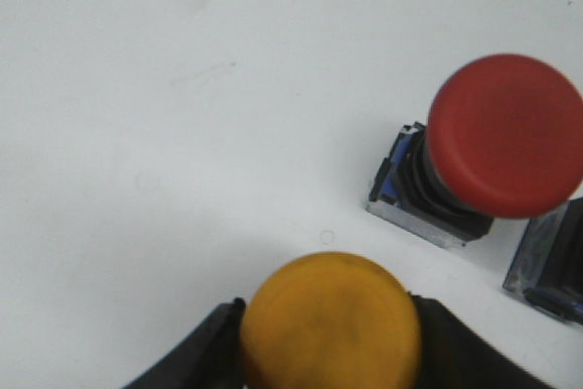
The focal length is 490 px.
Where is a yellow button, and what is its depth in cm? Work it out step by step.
Pixel: (332, 330)
Edges: (242, 347), (420, 347)
Span in pixels = 420 - 242 = 178 px
True span ≈ 3.9 cm
Depth = focal length × true span / span in pixels = 490 × 3.9 / 178 = 10.7 cm
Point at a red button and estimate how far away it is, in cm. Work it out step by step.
Pixel: (511, 130)
Edges: (509, 54), (509, 217)
Span in pixels = 217 - 54 = 163 px
True span ≈ 3.8 cm
Depth = focal length × true span / span in pixels = 490 × 3.8 / 163 = 11.4 cm
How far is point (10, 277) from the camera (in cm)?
16.8
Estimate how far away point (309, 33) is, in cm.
19.1
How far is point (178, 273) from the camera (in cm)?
17.3
